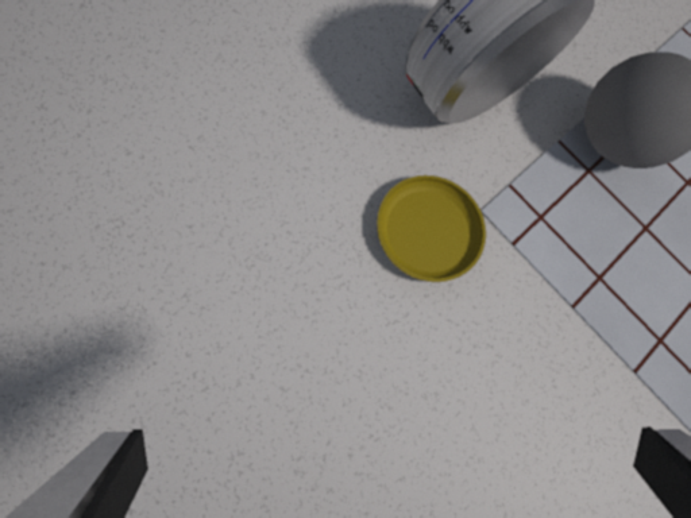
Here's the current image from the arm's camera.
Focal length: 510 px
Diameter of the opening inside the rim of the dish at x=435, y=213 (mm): 51
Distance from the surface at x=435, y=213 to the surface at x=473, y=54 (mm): 78
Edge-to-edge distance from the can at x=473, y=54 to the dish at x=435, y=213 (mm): 27
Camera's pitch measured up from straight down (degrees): 18
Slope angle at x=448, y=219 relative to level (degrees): 0
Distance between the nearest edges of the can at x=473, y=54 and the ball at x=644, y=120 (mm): 24
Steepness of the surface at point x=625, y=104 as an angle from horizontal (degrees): 61
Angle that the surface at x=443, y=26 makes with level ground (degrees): 60
